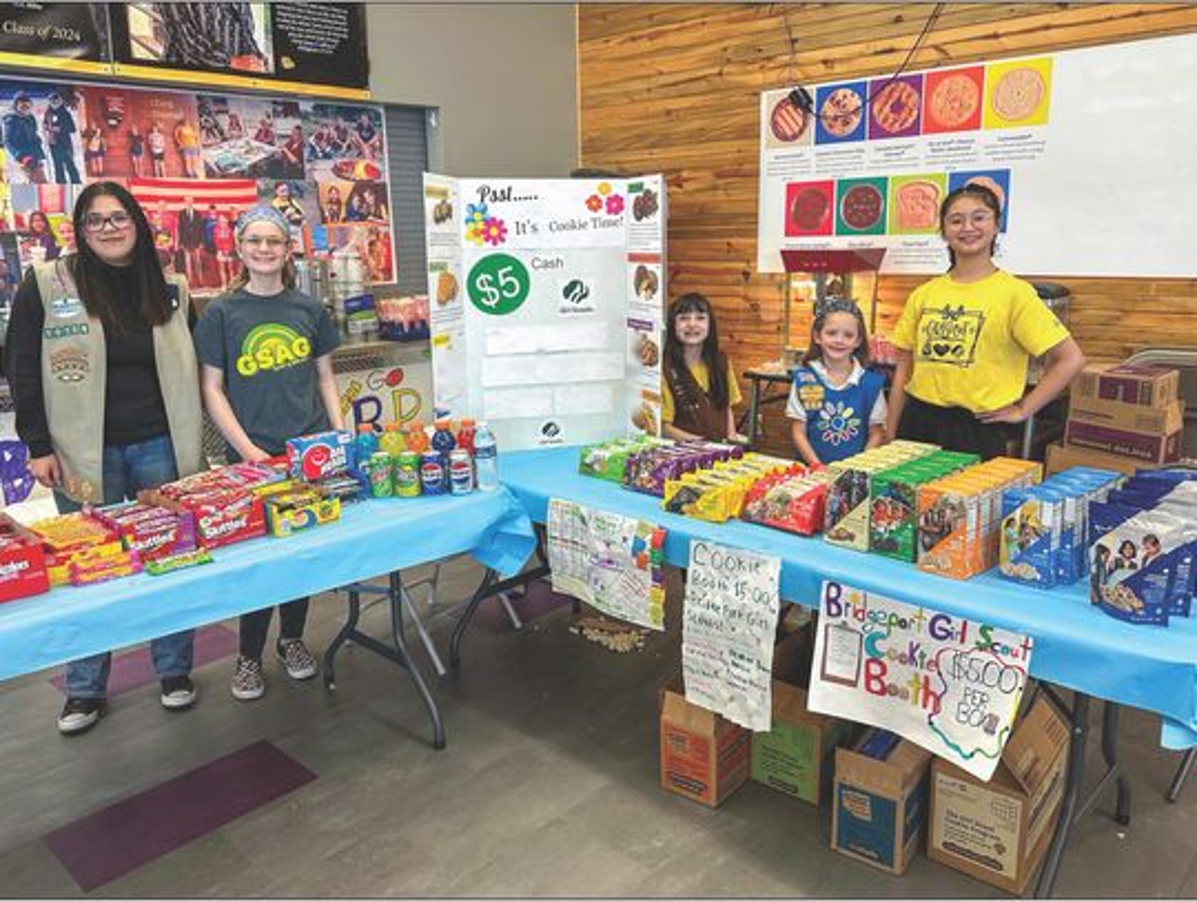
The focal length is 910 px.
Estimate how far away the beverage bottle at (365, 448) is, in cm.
256.2
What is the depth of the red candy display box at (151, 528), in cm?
203.1
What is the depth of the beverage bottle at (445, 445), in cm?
260.5
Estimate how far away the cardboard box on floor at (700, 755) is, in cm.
241.0
